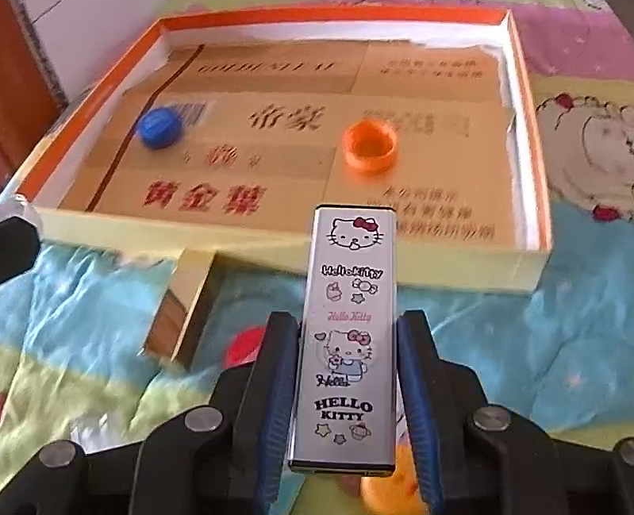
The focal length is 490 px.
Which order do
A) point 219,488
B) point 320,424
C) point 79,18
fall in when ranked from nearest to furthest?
1. point 219,488
2. point 320,424
3. point 79,18

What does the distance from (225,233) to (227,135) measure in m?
0.108

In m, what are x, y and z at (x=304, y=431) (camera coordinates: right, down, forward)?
(-0.003, 0.041, 0.109)

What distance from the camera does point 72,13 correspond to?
38.6 centimetres

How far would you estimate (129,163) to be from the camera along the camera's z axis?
12.03 inches

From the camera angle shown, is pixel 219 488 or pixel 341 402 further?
pixel 341 402

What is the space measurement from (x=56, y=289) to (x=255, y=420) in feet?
0.722

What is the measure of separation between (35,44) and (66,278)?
0.800 ft

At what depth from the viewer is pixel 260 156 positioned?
0.289 metres

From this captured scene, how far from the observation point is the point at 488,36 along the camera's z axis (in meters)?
0.327

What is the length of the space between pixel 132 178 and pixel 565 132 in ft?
0.918

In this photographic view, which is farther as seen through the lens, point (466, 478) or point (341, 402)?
point (341, 402)

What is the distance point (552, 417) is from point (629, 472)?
0.127m

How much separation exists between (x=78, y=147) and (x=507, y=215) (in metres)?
0.284

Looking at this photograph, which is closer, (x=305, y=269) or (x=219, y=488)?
(x=219, y=488)

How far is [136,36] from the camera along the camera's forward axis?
49.2cm

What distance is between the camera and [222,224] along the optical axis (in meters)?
0.265

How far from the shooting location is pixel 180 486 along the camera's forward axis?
0.222ft

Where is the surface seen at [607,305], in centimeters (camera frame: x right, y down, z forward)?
(13.6, 2.6, 20.0)

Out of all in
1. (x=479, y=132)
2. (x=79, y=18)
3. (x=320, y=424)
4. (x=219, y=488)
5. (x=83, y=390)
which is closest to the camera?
(x=219, y=488)

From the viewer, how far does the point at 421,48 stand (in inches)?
13.56

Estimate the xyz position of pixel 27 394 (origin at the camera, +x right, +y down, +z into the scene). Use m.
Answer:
(-0.151, 0.075, 0.215)

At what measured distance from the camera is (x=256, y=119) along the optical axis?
1.010ft
